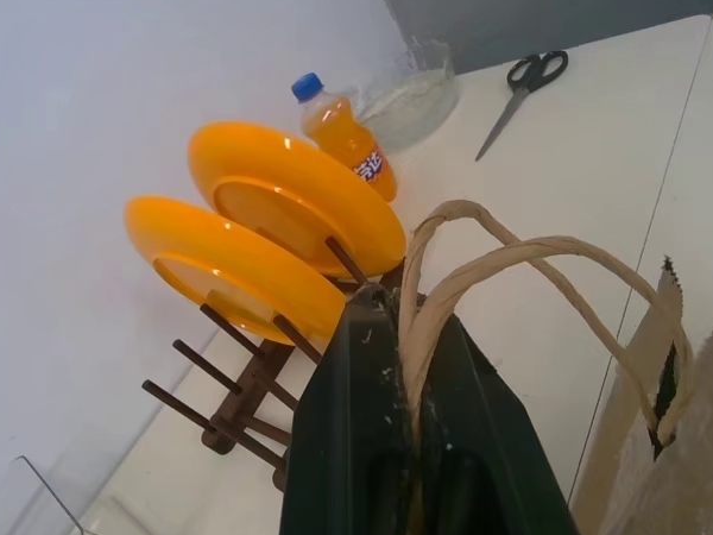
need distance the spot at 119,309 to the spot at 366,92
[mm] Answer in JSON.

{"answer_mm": 417}

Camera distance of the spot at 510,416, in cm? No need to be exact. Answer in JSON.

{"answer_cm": 6}

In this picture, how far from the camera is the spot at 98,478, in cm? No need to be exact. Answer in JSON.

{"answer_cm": 45}

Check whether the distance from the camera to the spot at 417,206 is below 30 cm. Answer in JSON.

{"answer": false}

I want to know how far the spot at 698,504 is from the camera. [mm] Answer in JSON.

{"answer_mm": 178}

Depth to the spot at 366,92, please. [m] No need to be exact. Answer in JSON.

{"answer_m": 0.64}

